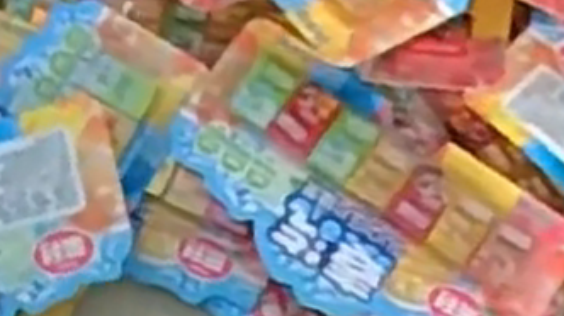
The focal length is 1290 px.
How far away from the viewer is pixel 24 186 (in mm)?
448

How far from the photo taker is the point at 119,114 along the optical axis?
1.534ft

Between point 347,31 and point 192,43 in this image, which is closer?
point 347,31

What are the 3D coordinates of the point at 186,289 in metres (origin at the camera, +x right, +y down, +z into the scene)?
(-0.035, 0.049, 0.475)

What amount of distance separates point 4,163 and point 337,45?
0.123 metres

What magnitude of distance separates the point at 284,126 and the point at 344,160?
0.025m

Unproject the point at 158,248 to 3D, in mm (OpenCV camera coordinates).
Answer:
(-46, 34, 477)

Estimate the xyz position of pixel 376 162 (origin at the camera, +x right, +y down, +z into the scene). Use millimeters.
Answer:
(34, 2, 467)

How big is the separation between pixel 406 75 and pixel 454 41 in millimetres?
23

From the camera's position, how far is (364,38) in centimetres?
44.3

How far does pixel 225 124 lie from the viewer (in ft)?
1.546

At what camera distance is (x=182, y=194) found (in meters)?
0.478

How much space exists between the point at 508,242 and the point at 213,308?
4.27 inches

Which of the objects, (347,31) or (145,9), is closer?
(347,31)

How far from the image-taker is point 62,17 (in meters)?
0.478

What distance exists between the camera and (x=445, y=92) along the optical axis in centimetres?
49.4

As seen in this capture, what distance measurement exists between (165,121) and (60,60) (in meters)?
0.046

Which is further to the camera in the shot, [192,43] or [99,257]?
[192,43]

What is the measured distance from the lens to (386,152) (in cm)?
46.8

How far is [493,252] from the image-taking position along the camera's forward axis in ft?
1.504

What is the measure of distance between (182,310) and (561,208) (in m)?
0.143
